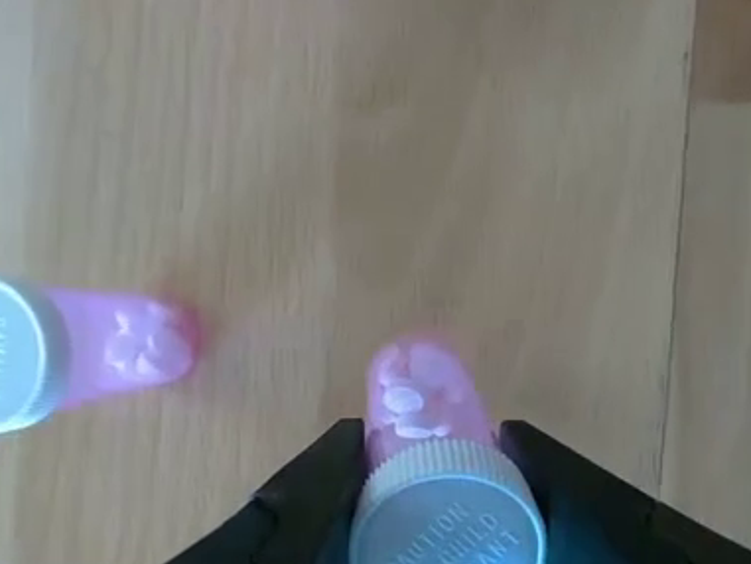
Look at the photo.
If the white cap seen at (448,535) and the pink bottle seen at (22,352) were packed into a tray keeping their left-to-right order from the photo, which end would the pink bottle seen at (22,352) go in, left or right?
Left.

Suppose the pink bottle seen at (22,352) is to be moved into the white cap seen at (448,535)'s column of the photo. Is the needed shift toward the left?
No.

